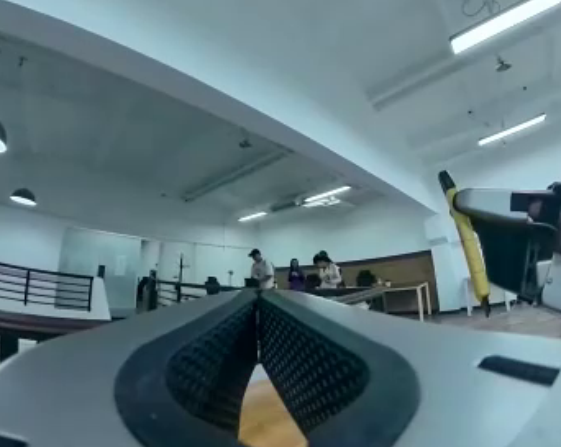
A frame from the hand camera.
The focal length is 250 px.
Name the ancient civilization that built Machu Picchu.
The Inca civilization built Machu Picchu.
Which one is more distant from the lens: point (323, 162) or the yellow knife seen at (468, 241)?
Point (323, 162) is deeper.
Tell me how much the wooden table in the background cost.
The photo can't show what the table cost.
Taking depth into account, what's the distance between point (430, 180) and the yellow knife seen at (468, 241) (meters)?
roughly 5.46 m
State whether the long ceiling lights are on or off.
On
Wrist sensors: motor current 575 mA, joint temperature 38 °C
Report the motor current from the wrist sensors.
575 mA
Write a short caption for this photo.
Gripper's view of a large indoor workspace
